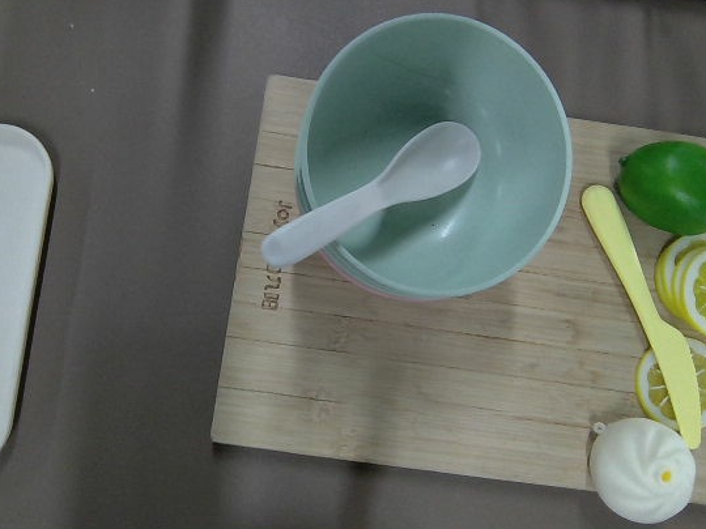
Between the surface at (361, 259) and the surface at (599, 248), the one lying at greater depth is the surface at (599, 248).
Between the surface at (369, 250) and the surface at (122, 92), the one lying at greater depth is the surface at (122, 92).
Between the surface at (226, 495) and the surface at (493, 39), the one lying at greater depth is the surface at (226, 495).
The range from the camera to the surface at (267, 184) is 15 inches.
